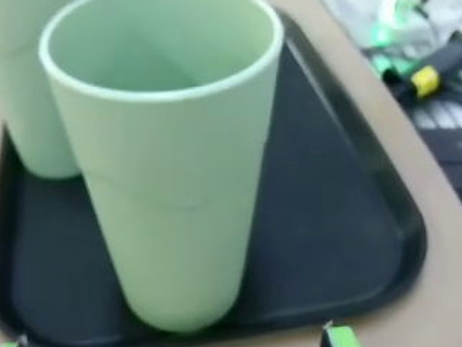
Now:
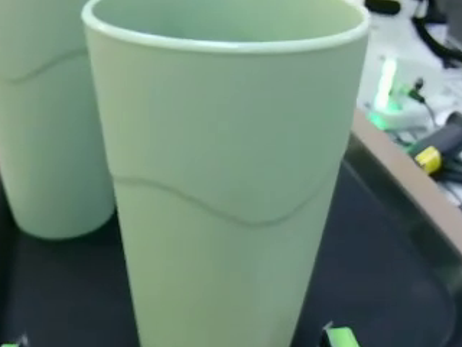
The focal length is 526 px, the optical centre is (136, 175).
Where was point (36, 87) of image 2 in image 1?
[29, 60]
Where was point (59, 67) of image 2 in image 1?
hidden
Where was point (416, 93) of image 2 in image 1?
[420, 8]
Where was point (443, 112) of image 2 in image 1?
[446, 29]
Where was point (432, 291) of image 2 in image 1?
[386, 232]
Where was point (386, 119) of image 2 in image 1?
[390, 31]
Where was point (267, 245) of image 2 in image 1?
[200, 223]
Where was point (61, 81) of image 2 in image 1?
hidden
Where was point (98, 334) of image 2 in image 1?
[92, 264]
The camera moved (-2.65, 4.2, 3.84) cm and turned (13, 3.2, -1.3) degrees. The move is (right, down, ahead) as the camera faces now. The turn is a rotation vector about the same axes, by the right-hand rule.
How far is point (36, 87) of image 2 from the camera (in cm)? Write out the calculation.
Match in image 1: (29, 60)
Lens distortion: small
With the camera's turn undone = (29, 60) rotated by (-13, -3.2, 1.3) degrees = (2, 178)
Disparity in y = 178 − 87 = 91 px
Pixels from centre = 178 − 175 = 3 px
Depth = (focal length × move down − pixels from centre × move ahead) ÷ disparity = (526 × 4.2 − 3 × 3.84) ÷ 91 = (2209.2 − 11.52) ÷ 91 = 2197.68 ÷ 91 = 24.2 cm
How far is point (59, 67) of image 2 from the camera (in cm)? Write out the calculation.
Match in image 1: hidden, so can't triangulate
Depth by eye ≈ 24.6 cm
